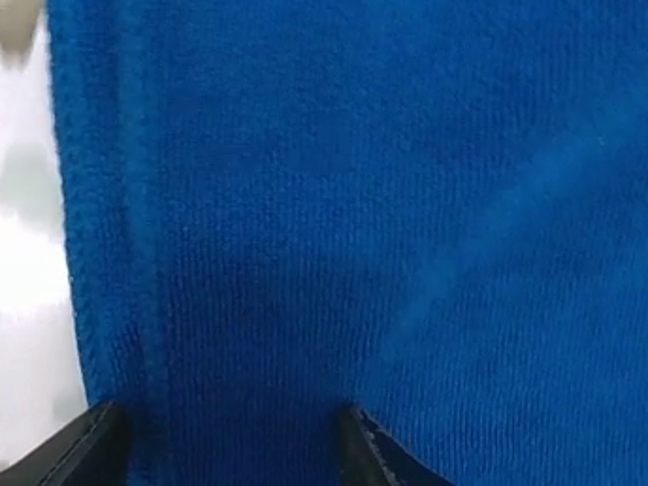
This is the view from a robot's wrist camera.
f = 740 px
1. How far does point (x=583, y=162) lie from the point of view of this shot in cm?
14.6 cm
2. Can you tell how far point (x=287, y=458) is from the camera in cm?
15.7 cm
3. Depth of point (x=245, y=475) from the viewer in cm?
15.7 cm
4. Which is farther from the spot the photo was taken from, point (x=196, y=16) or point (x=198, y=398)?
point (x=198, y=398)
